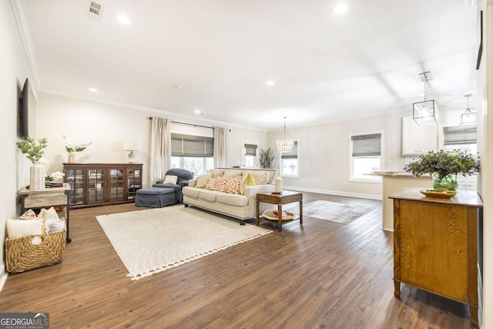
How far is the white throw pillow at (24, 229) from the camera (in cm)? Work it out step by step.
Endpoints: (6, 228), (43, 228)
Physical span ≈ 36.1 cm
Span in the image = 43 - 6 = 37 px
Focal length ≈ 220 px
Depth = focal length · physical span / span in the image = 220 · 36.1 / 37 = 214.6 cm
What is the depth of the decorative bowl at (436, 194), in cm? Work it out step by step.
Endpoints: (419, 192), (456, 194)
Physical span ≈ 28.9 cm
Span in the image = √((456 - 419)² + (194 - 192)²) = 37 px
Depth = focal length · physical span / span in the image = 220 · 28.9 / 37 = 171.8 cm
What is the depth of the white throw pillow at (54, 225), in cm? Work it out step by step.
Endpoints: (44, 226), (65, 223)
Physical span ≈ 22.8 cm
Span in the image = √((65 - 44)² + (226 - 223)²) = 21 px
Depth = focal length · physical span / span in the image = 220 · 22.8 / 21 = 238.9 cm
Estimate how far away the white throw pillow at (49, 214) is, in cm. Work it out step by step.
Endpoints: (37, 216), (57, 214)
Physical span ≈ 24.2 cm
Span in the image = √((57 - 37)² + (216 - 214)²) = 20 px
Depth = focal length · physical span / span in the image = 220 · 24.2 / 20 = 266.2 cm
